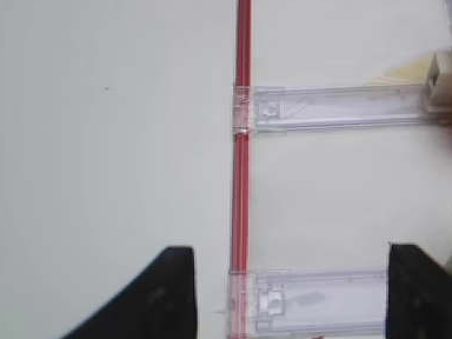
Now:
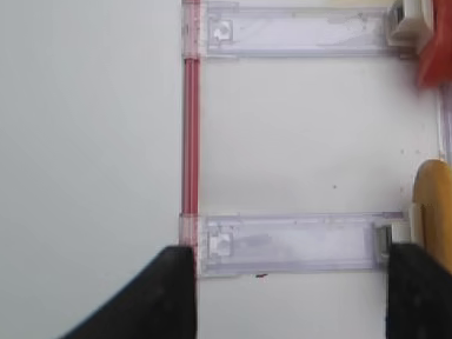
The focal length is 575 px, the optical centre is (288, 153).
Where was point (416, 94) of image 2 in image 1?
out of view
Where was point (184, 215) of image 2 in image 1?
[232, 273]
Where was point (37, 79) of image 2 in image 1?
[98, 156]
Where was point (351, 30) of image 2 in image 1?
[391, 103]
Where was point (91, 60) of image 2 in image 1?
[149, 139]
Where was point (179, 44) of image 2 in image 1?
[229, 124]
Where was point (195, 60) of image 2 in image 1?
[245, 136]
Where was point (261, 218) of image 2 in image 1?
[314, 275]
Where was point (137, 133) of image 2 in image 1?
[188, 198]
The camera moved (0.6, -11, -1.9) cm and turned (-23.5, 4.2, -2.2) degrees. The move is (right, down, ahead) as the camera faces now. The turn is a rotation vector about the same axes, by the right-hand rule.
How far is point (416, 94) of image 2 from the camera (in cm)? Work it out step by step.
Match in image 1: out of view, so can't triangulate
Depth ≈ 37.9 cm
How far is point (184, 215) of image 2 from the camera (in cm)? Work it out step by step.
Match in image 1: (232, 273)
Lens distortion: small
Without the rotation = (232, 273) rotated by (23.5, -4.2, 2.2) degrees = (188, 31)
Shift in y = 31 - 215 = -184 px
Pixels from centre = 31 - 153 = -122 px
Depth = (focal length × move down - pixels from centre × move ahead) / shift = (575 × (-11) - (-122) × (-1.9)) / (-184) = (-6325 - 231.8) / (-184) = -6556.8 / (-184) = 35.6 cm
